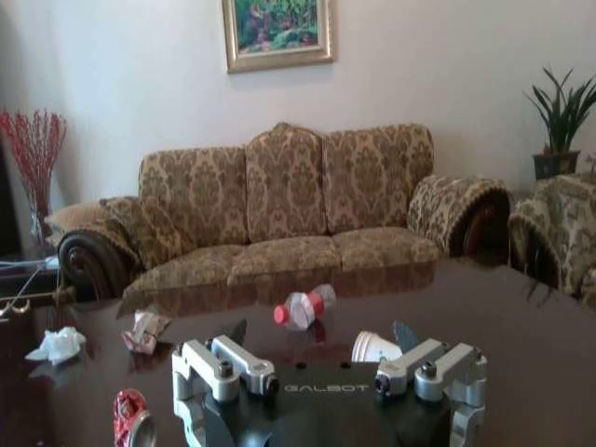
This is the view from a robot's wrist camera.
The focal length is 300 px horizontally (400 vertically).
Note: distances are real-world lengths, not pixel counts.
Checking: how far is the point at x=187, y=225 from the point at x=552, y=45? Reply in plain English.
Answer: It comes to 2.77m.
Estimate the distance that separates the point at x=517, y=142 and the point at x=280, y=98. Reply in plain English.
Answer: About 1.81m apart.
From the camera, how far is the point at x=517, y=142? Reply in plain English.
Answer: Its depth is about 2.27m.
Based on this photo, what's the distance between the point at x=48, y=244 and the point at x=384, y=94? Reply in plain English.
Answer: About 2.56m.
